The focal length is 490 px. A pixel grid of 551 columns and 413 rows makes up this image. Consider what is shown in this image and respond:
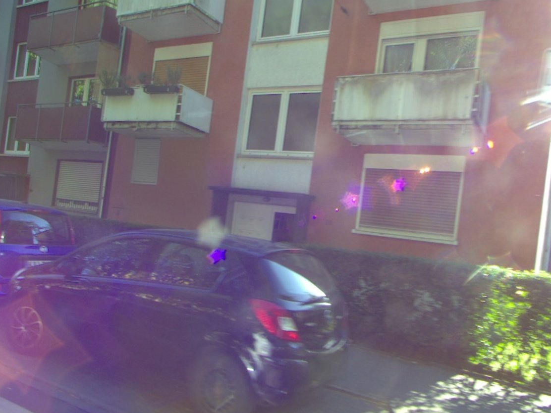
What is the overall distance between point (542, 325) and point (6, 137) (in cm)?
1901

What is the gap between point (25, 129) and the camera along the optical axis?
1565cm

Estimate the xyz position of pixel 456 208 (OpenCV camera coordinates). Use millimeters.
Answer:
(3480, 54, 9477)

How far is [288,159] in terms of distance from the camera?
1155 cm

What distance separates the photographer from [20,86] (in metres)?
18.4

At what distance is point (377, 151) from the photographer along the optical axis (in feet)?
34.0

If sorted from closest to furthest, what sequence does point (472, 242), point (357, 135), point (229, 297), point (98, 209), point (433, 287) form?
point (229, 297)
point (433, 287)
point (472, 242)
point (357, 135)
point (98, 209)

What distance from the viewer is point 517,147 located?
9.05 meters

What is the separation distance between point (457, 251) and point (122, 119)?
8.61m

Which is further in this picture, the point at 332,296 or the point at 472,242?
the point at 472,242

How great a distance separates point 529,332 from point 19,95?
1854 centimetres

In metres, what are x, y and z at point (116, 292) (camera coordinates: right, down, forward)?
(-1.44, 0.76, 4.38)

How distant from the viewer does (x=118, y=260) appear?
4951 mm

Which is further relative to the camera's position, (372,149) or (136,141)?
(136,141)

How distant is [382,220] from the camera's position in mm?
10193

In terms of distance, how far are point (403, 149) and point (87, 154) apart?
10.3 meters

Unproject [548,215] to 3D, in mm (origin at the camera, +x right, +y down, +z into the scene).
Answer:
(4941, 170, 8940)

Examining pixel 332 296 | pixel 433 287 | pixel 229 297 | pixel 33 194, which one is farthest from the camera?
pixel 33 194

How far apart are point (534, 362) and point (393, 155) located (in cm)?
491

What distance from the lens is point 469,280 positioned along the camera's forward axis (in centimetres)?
685

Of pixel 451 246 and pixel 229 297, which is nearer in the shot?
pixel 229 297

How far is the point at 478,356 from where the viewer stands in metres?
6.99

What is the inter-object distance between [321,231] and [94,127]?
759 centimetres
